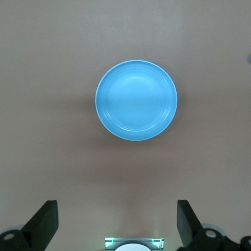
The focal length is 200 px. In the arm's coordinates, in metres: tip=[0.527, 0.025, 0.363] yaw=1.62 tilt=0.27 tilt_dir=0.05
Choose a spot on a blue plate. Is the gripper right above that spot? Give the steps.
Blue plate: pixel (135, 100)
Spot straight below the gripper: (126, 101)
Error right in the picture ≈ 0.023 m
Error up in the picture ≈ 0.002 m
Picture right, in the arm's axes = (cos(yaw), sin(yaw)) = (cos(1.62), sin(1.62)) = (-0.049, 0.999)
Picture up, in the arm's axes = (-sin(yaw), cos(yaw)) = (-0.999, -0.049)
Move = error right · picture right + error up · picture up = 0.023 · (-0.049, 0.999) + 0.002 · (-0.999, -0.049) = (-0.003, 0.023) m
Target = tip + move = (0.527, 0.025) + (-0.003, 0.023) = (0.524, 0.048) m
Length of the move = √((-0.003)² + 0.023²) = 0.023 m
Lined up (within 0.02 m)? 0.023 ≥ 0.02, so no
